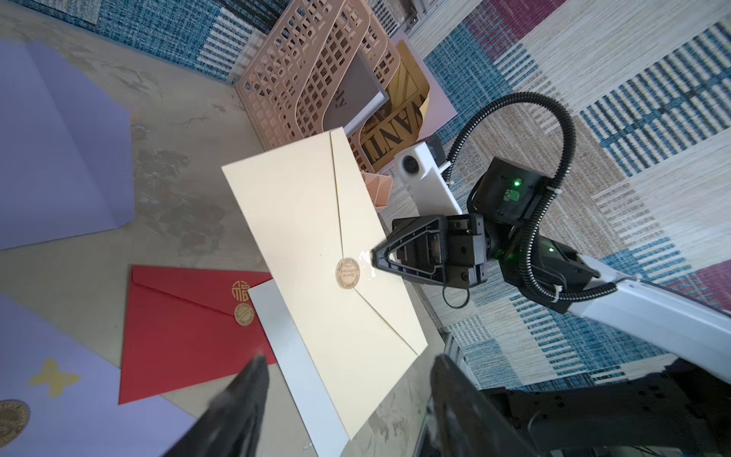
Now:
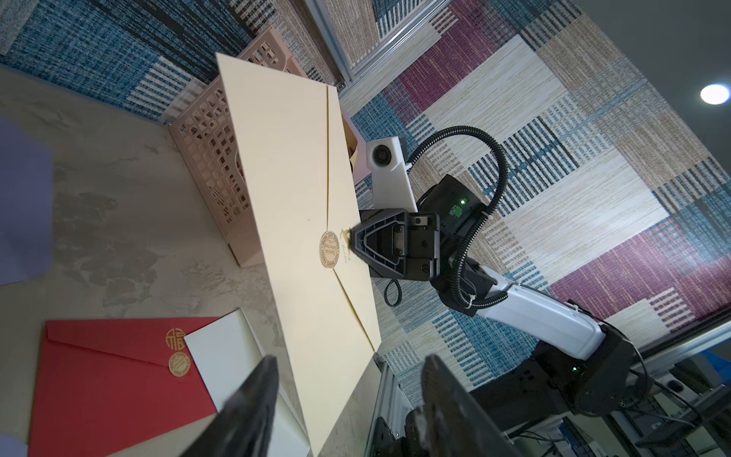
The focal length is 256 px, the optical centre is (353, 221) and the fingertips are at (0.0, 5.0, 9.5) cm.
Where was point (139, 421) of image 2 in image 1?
[208, 362]
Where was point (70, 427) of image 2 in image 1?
[151, 359]
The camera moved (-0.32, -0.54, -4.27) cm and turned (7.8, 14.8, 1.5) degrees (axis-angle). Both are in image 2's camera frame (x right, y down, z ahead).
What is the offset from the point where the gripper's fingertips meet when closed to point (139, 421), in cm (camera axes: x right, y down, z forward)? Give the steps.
In image 1: (208, 362)
Lens distortion: small
With the camera's turn undone = (208, 362) rotated by (-7.8, -14.8, -1.5) degrees = (85, 459)
Disparity in x = 85 - 139 = -54 px
Pixels from centre = 85 - 353 = -268 px
Depth = (focal length · move right - pixels from centre · move ahead) / disparity = (256 · (-0.32) - (-268) · (-4.27)) / (-54) = (-81.92 - 1144.36) / (-54) = -1226.28 / (-54) = 22.7 cm
Right of the camera ≈ -19.0 cm
Down from the camera ≈ 16.8 cm
Offset = (right, down, depth) - fingertips = (-19.0, 16.8, 22.7) - (0.0, 5.0, 9.5) = (-19.0, 11.8, 13.2) cm
Would the fingertips close on that exact spot? no
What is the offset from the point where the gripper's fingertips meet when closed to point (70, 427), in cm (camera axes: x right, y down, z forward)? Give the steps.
In image 1: (151, 359)
Lens distortion: small
With the camera's turn undone = (151, 359) rotated by (-7.8, -14.8, -1.5) degrees = (-18, 474)
Disparity in x = -18 - 70 = -88 px
Pixels from centre = -18 - 353 = -371 px
Depth = (focal length · move right - pixels from centre · move ahead) / disparity = (256 · (-0.32) - (-371) · (-4.27)) / (-88) = (-81.92 - 1584.17) / (-88) = -1666.09 / (-88) = 18.9 cm
Right of the camera ≈ -21.0 cm
Down from the camera ≈ 14.3 cm
Offset = (right, down, depth) - fingertips = (-21.0, 14.3, 18.9) - (0.0, 5.0, 9.5) = (-21.0, 9.3, 9.4) cm
Would the fingertips close on that exact spot? no
